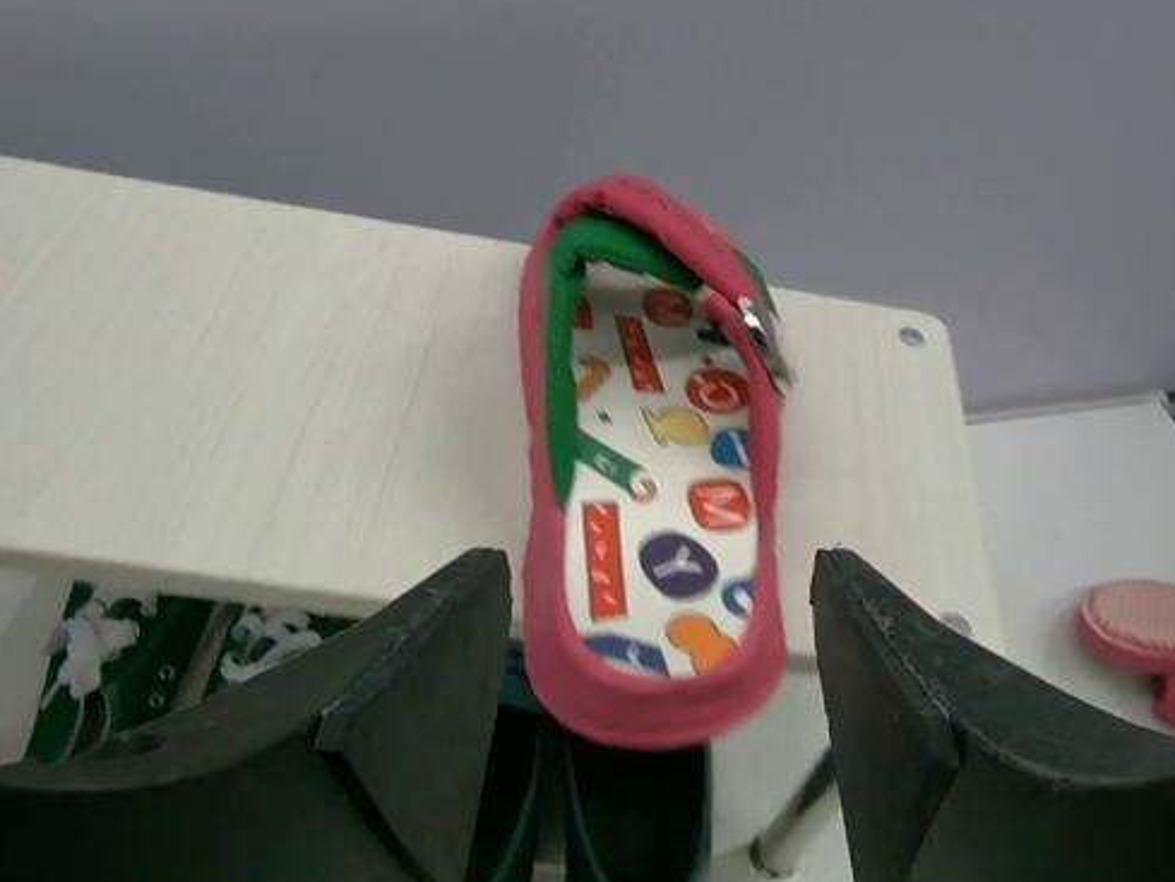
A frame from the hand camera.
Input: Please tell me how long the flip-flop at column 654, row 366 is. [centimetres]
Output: The physical length of the flip-flop at column 654, row 366 comes to roughly 19cm.
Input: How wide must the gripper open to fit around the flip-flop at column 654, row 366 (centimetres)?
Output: The flip-flop at column 654, row 366 has a width of 9cm.
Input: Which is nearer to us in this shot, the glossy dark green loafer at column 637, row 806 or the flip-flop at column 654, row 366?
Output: When the glossy dark green loafer at column 637, row 806 and the flip-flop at column 654, row 366 are compared by distance to the camera, the closer is the flip-flop.
